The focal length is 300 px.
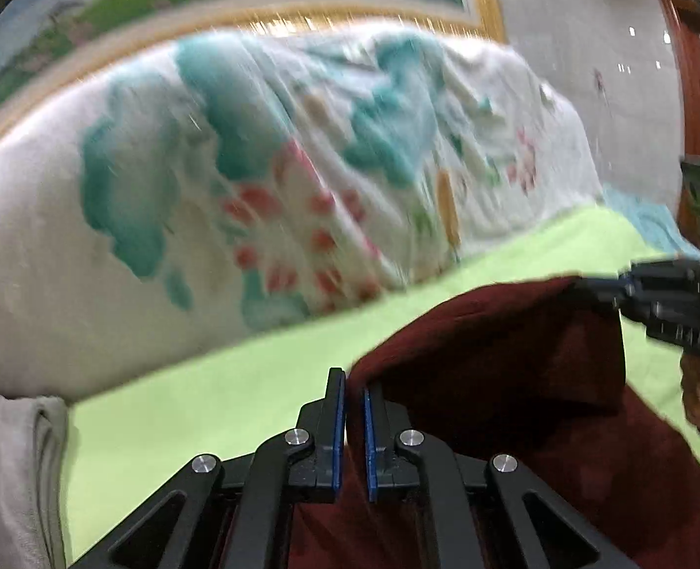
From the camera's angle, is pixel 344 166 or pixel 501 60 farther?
pixel 501 60

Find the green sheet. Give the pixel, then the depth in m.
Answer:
(202,412), 0.277 m

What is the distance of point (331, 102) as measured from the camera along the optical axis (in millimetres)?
313

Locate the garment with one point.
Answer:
(507, 363)

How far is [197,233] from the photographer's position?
29.0 centimetres

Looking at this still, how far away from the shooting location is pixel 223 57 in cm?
23.6

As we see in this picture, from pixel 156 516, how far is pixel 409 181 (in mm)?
402

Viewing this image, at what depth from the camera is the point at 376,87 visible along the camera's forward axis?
348 mm

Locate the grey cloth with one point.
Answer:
(10, 461)

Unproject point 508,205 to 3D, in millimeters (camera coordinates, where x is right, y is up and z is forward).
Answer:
(276, 141, 474)

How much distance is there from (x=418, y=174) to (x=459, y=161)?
3.53 inches

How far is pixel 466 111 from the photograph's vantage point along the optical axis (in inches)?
16.49

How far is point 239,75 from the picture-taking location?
0.808ft

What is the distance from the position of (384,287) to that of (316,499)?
0.355 m

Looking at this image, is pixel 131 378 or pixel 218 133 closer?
pixel 218 133

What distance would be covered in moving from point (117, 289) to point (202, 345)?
0.129 m

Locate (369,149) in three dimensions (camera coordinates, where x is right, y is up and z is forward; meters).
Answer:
(0.023, 0.163, 0.346)

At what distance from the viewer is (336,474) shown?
6.6cm

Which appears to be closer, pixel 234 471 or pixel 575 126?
pixel 234 471

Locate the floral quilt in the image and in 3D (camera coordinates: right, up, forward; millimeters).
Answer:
(261, 191), at (-91, 97, 298)

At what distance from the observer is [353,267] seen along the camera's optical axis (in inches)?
14.96
